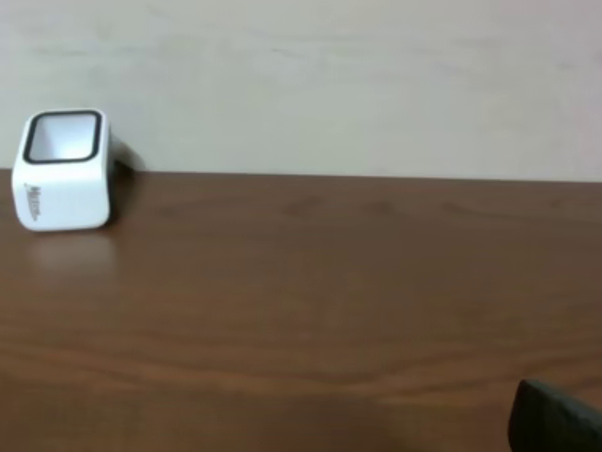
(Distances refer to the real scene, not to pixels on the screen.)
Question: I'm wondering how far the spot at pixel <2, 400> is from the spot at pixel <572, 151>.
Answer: 0.614 m

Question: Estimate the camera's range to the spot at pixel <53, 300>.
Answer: 0.389 m

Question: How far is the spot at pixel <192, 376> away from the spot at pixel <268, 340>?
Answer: 0.063 m

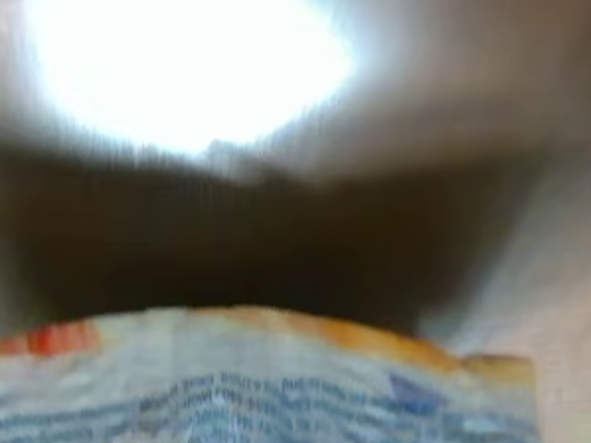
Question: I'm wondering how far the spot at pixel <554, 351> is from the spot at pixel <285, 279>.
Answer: 0.052 m

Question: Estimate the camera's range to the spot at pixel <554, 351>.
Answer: 0.109 m

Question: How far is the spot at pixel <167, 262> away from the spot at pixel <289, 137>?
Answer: 0.025 m

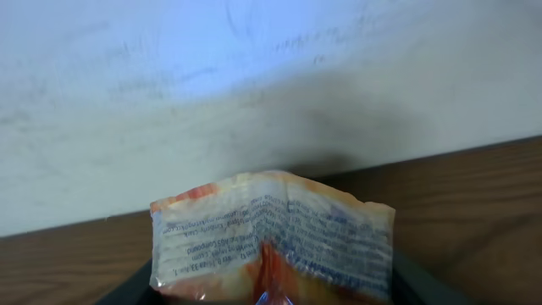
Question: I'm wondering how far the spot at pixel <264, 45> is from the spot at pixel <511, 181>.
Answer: 0.227 m

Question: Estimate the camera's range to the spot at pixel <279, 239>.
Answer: 0.061 m

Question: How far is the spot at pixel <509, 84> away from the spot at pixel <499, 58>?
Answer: 0.030 m

